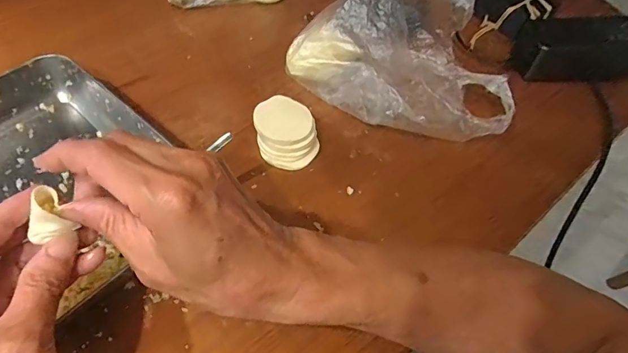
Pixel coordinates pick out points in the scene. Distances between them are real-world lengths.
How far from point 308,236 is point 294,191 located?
0.14 metres

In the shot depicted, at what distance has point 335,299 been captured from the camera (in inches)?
9.61

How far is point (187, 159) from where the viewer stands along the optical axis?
8.42 inches

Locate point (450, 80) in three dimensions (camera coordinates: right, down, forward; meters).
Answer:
(0.139, -0.099, 0.458)

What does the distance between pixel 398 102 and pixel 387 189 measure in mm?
84

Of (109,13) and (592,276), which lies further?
(592,276)

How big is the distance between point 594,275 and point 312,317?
5.123ft

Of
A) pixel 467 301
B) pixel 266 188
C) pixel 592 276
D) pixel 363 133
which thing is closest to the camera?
pixel 467 301

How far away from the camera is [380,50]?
458 millimetres

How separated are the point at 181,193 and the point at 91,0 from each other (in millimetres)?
523

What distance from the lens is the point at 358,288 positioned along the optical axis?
25.1cm

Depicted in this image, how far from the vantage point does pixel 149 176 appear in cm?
19.8

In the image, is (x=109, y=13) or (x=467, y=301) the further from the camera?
(x=109, y=13)

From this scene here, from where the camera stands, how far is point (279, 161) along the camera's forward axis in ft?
1.34

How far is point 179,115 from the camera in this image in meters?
0.44

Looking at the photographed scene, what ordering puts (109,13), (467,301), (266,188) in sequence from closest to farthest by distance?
(467,301), (266,188), (109,13)

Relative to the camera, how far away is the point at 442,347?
0.940 ft

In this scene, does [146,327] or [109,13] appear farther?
[109,13]

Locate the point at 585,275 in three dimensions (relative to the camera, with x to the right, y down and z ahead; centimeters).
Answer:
(88.0, 32.5, 150.5)

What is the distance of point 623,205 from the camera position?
1.57 meters

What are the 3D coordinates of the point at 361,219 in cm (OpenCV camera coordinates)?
(4.2, 3.8, 39.0)

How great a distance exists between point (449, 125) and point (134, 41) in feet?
1.29

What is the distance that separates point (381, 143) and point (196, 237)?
0.27 meters
